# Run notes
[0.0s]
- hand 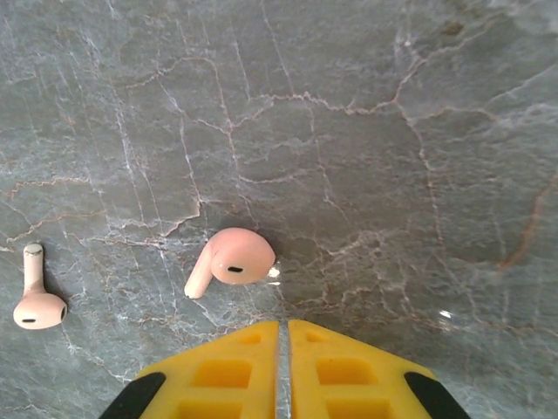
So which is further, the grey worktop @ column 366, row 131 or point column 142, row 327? point column 142, row 327
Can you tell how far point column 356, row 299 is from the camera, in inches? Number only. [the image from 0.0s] 3.5
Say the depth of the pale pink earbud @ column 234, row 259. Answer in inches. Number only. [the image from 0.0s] 3.4
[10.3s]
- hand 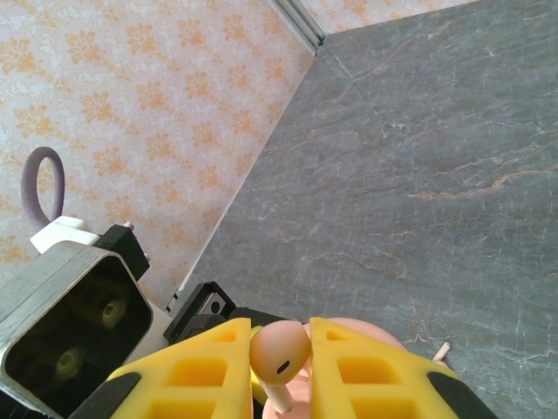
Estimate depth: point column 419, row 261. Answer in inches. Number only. 14.8
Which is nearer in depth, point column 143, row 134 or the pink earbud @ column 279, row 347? pink earbud @ column 279, row 347
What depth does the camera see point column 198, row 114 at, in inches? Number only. 27.2
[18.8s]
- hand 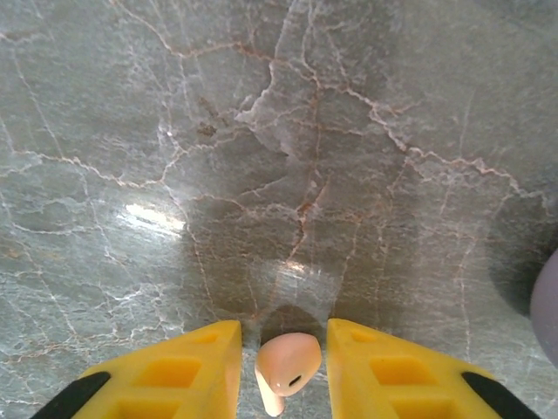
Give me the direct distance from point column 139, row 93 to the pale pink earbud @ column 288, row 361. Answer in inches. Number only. 2.8
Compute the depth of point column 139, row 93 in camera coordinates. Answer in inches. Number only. 2.7
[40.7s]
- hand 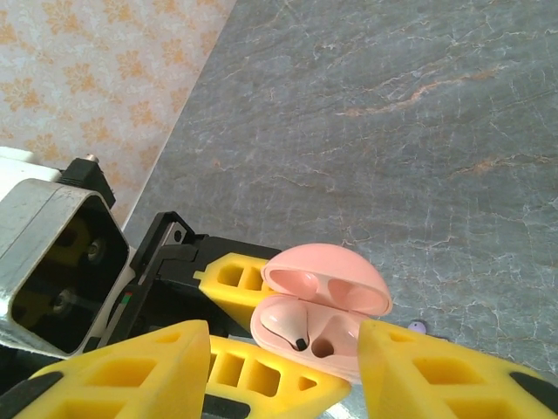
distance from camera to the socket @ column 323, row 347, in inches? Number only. 4.7
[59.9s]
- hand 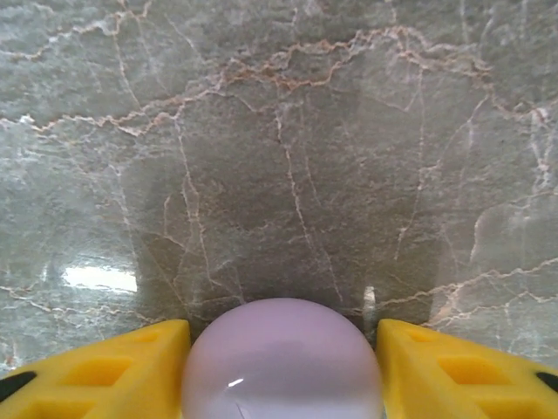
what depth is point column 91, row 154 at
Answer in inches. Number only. 2.9
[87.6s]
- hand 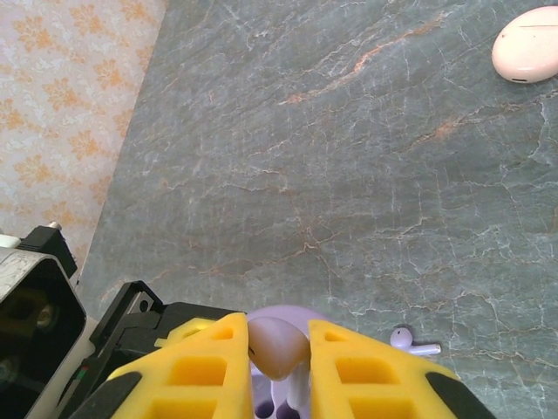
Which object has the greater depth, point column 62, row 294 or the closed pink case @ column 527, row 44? closed pink case @ column 527, row 44
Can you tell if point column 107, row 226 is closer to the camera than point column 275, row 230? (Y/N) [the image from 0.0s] N.
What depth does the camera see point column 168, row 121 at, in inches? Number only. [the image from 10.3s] 26.0
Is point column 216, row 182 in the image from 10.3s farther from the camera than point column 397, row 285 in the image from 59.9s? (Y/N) Y.
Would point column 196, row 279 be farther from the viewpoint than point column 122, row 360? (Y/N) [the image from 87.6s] Y.
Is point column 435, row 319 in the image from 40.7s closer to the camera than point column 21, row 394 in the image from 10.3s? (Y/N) N.
